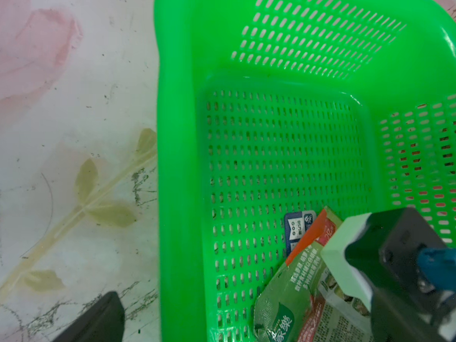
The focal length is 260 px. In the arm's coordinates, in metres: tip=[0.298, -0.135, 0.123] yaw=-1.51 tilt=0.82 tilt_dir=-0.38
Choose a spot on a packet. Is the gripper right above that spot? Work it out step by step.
Packet: at (304, 311)
Where the gripper would land: (188, 269)
Error right in the image ≈ 0.089 m
Error up in the image ≈ -0.032 m
Image right, in the arm's axes = (cos(yaw), sin(yaw)) = (cos(-1.51), sin(-1.51)) = (0.061, -0.998)
Image up, in the arm's axes = (-sin(yaw), cos(yaw)) = (0.998, 0.061)
Move = error right · image right + error up · image up = 0.089 · (0.061, -0.998) + (-0.032) · (0.998, 0.061) = (-0.027, -0.091) m
New position = tip + move = (0.298, -0.135) + (-0.027, -0.091) = (0.271, -0.226) m
Distance to move = √((-0.027)² + (-0.091)²) = 0.095 m
Lined up (within 0.02 m)? 0.095 ≥ 0.02, so no
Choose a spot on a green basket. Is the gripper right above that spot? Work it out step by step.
Green basket: at (322, 93)
Where the gripper would land: (188, 269)
Error right in the image ≈ 0.129 m
Error up in the image ≈ 0.152 m
Image right, in the arm's axes = (cos(yaw), sin(yaw)) = (cos(-1.51), sin(-1.51)) = (0.061, -0.998)
Image up, in the arm's axes = (-sin(yaw), cos(yaw)) = (0.998, 0.061)
Move = error right · image right + error up · image up = 0.129 · (0.061, -0.998) + 0.152 · (0.998, 0.061) = (0.160, -0.119) m
New position = tip + move = (0.298, -0.135) + (0.160, -0.119) = (0.458, -0.254) m
Distance to move = √(0.160² + (-0.119)²) = 0.199 m
Lined up (within 0.02 m)? 0.199 ≥ 0.02, so no
